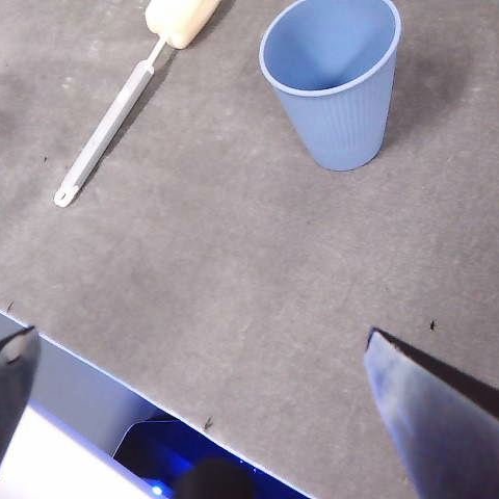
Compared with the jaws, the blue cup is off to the right.
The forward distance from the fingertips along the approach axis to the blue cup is 0.236 meters.
